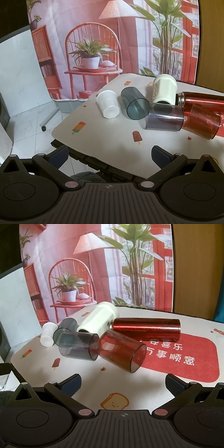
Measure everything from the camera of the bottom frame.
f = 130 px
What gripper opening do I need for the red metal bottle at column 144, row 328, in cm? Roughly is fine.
6 cm
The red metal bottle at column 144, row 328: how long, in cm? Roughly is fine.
18 cm
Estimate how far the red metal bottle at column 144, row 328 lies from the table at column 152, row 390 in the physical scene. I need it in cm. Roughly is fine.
16 cm
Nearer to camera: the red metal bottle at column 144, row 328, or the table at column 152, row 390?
the table
